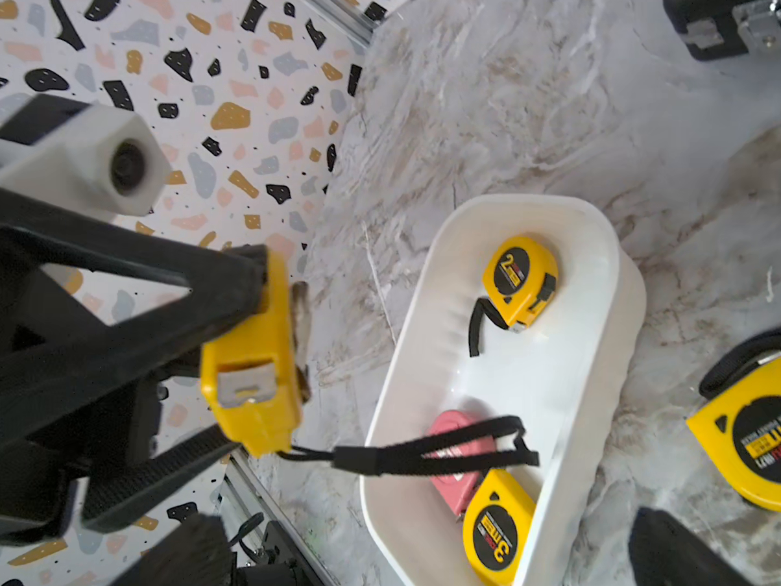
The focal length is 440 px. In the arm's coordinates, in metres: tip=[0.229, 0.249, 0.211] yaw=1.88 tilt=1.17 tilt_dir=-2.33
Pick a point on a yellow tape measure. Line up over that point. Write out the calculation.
Yellow tape measure: at (780, 441)
Where the gripper would land: (742, 534)
Offset right in the picture ≈ 0.032 m
Offset up in the picture ≈ 0.034 m
Picture right, in the arm's axes = (cos(yaw), sin(yaw)) = (cos(1.88), sin(1.88)) = (-0.304, 0.953)
Picture up, in the arm's axes = (-sin(yaw), cos(yaw)) = (-0.953, -0.304)
Move = offset right × picture right + offset up × picture up = 0.032 × (-0.304, 0.953) + 0.034 × (-0.953, -0.304) = (-0.042, 0.020) m
Goal = tip + move = (0.229, 0.249) + (-0.042, 0.020) = (0.187, 0.269) m
Distance to move = √((-0.042)² + 0.020²) = 0.047 m
Lined up before moving (within 0.02 m)? 0.047 ≥ 0.02, so no
